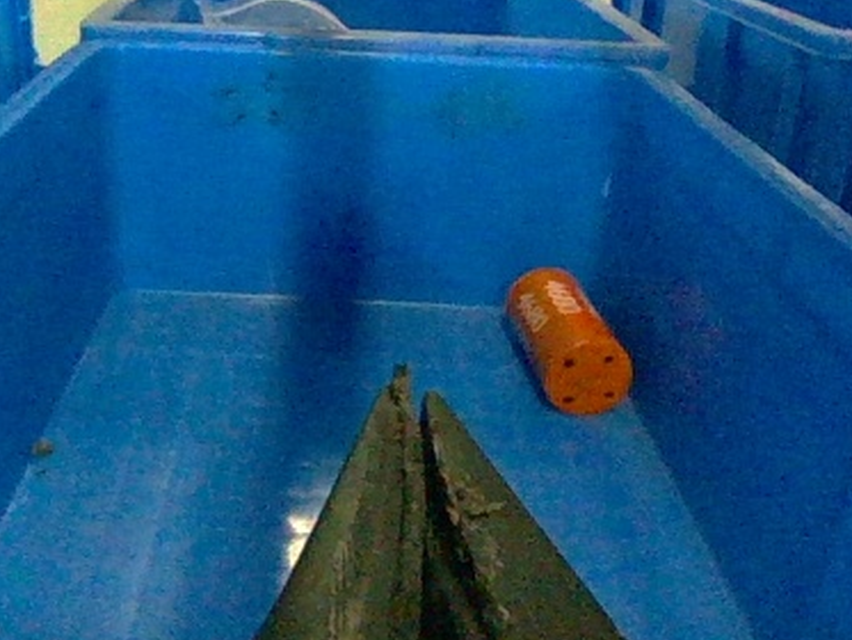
Would a 3.2in slot accommodate the orange cap widthwise?
[A] Yes
[B] No
Answer:
[A] Yes
Longest visible extent of the orange cap?
[A] 32in
[B] 3in
[C] 15in
[D] 7in
Answer:
[B] 3in
From where this photo was taken, how far away is the orange cap?
[A] 18in
[B] 74in
[C] 29in
[D] 46in
Answer:
[A] 18in
